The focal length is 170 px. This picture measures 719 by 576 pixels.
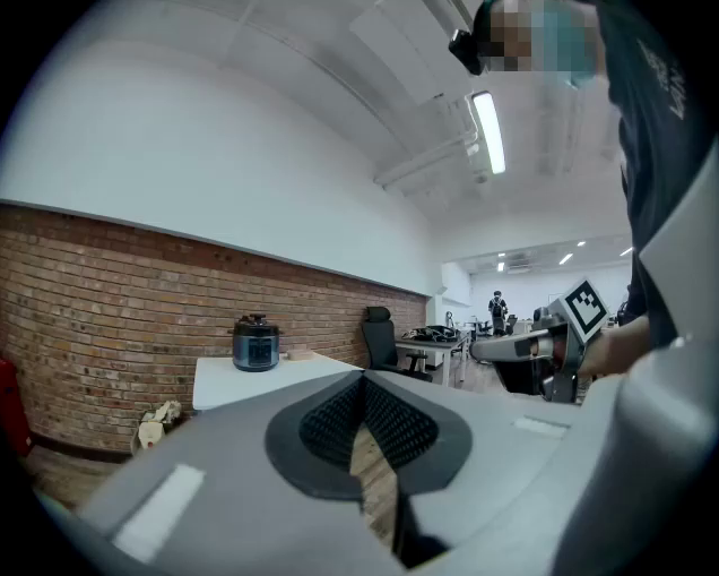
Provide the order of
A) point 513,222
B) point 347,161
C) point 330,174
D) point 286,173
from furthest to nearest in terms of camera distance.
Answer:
point 513,222, point 347,161, point 330,174, point 286,173

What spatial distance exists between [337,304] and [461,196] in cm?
289.0

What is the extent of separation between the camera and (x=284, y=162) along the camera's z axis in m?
1.090

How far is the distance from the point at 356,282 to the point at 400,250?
0.882 metres

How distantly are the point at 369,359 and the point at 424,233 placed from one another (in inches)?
96.02

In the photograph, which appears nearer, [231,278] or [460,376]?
[231,278]

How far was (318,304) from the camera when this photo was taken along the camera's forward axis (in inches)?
55.37

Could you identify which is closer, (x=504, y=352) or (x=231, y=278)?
(x=504, y=352)

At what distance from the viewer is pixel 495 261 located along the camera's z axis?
175.45 inches

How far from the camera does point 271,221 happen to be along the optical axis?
1.025 metres

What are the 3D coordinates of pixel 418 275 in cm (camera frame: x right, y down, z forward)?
(93.3, -19.5, 259.1)

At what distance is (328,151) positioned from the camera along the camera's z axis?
1.446 metres

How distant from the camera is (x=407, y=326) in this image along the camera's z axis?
97.09 inches

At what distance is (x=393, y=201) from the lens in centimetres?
228.6

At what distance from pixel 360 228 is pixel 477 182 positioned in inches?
75.42

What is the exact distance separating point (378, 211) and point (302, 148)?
1082 mm

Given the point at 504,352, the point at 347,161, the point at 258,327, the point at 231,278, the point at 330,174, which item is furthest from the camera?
the point at 347,161

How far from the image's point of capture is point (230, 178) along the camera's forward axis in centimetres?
80.5

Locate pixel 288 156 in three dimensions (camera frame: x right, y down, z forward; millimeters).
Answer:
(-571, -1060, 1116)

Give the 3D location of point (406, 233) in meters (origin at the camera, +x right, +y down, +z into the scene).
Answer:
(0.704, -0.816, 2.442)

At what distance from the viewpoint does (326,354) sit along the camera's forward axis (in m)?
1.403

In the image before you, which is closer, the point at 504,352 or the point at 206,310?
the point at 504,352

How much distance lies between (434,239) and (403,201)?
105.4 centimetres
